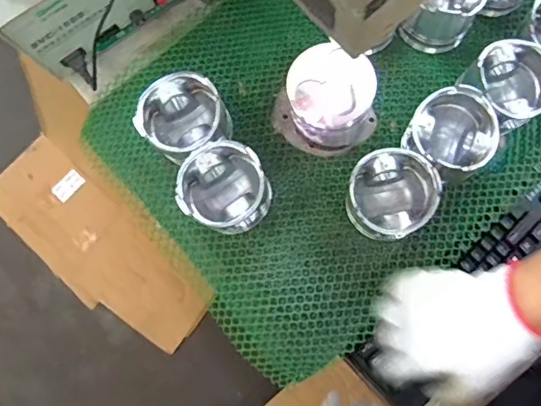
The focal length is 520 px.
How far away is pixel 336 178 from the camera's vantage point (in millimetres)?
616

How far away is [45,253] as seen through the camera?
1.450 m

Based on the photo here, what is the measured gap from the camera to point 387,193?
0.583 meters

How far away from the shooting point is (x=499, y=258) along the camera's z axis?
2.170 ft

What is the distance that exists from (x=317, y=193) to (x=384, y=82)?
164mm

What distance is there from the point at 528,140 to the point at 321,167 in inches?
10.06

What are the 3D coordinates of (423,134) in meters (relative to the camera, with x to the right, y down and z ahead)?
(0.167, -0.075, 0.548)

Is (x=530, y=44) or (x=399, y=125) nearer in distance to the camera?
(x=530, y=44)

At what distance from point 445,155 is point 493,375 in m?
0.271

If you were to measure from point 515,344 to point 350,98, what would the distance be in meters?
0.271

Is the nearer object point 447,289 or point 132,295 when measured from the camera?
point 447,289

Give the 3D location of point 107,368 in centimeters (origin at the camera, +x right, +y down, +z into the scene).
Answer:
(-40.8, 41.6, 139.9)

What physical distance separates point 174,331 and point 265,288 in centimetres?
85.7

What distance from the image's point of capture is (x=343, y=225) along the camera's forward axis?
608 millimetres

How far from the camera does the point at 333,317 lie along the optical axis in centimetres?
59.1

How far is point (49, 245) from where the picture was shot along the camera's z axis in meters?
1.455

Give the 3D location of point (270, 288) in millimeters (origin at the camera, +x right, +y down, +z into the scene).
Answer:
(3, 95, 602)

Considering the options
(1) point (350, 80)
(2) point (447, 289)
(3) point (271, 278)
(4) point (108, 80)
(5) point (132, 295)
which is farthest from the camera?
(5) point (132, 295)

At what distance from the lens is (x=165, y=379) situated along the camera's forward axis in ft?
4.587

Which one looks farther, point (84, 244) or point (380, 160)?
point (84, 244)

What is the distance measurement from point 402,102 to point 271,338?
1.043ft

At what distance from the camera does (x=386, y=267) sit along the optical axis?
59.5 centimetres

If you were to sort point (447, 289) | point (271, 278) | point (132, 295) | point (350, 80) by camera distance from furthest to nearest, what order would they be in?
point (132, 295) → point (271, 278) → point (350, 80) → point (447, 289)
